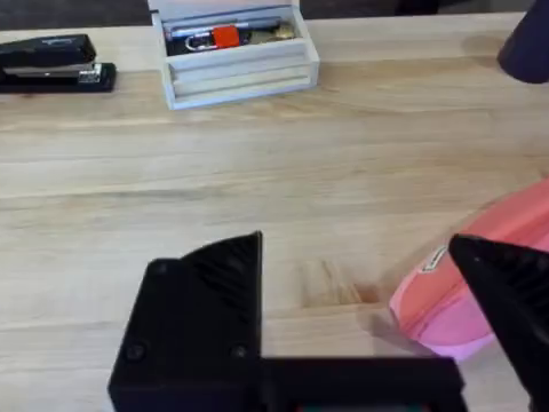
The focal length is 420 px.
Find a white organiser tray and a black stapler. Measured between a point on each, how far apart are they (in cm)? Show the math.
White organiser tray: pixel (235, 52), depth ≈ 49.3 cm
Black stapler: pixel (33, 62), depth ≈ 48.1 cm
Gap in the image plane ≈ 23.2 cm
Depth gap = 49.3 - 48.1 = 1.2 cm
Straight-line distance = √(gap in the image plane² + depth gap²) = √(23.2² + 1.2²) = 23.2 cm
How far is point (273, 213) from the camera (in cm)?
43.3
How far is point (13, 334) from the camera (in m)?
0.371
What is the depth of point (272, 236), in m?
0.419
